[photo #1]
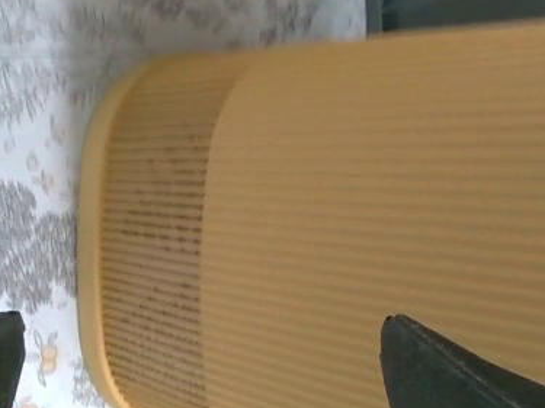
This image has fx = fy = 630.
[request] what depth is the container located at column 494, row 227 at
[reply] approximately 20.6 cm
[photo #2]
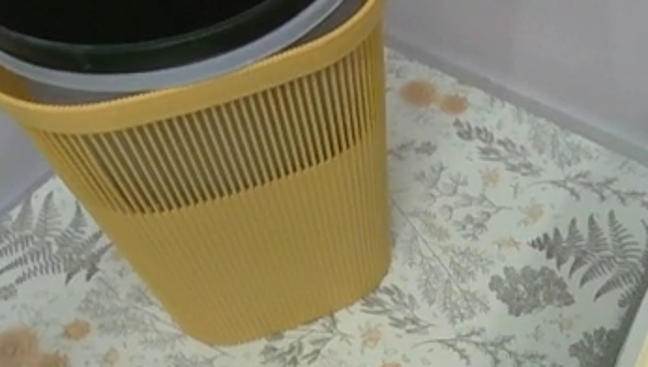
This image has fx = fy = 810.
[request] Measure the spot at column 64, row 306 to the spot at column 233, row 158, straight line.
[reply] approximately 31.9 cm
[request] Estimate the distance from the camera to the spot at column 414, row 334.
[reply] approximately 67.8 cm
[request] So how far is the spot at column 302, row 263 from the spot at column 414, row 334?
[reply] approximately 12.4 cm
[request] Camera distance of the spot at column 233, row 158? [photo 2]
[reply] approximately 51.2 cm
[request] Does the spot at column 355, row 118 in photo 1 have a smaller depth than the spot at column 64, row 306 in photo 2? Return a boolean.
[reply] true
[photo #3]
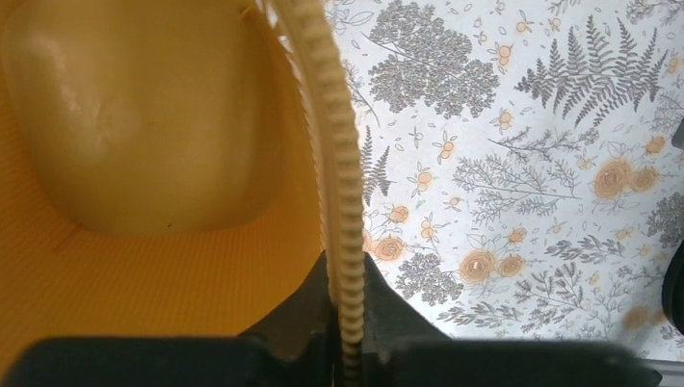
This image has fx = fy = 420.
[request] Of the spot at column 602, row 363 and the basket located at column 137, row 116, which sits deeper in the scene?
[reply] the basket located at column 137, row 116
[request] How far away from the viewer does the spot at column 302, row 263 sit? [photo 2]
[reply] approximately 62.7 cm
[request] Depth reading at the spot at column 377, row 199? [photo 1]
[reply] approximately 23.4 cm
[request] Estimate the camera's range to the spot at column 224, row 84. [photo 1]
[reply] approximately 30.6 cm
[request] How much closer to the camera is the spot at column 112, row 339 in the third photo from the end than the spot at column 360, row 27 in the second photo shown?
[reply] 14.4 cm
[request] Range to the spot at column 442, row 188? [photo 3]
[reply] approximately 40.8 cm
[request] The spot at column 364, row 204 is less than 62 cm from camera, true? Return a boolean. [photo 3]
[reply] true
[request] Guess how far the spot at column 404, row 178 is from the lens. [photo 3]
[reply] approximately 39.7 cm
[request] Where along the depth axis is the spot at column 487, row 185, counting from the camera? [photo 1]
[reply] approximately 21.0 cm
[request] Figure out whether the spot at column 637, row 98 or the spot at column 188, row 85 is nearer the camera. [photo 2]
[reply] the spot at column 188, row 85
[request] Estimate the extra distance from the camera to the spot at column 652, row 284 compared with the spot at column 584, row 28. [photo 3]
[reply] approximately 13.7 cm
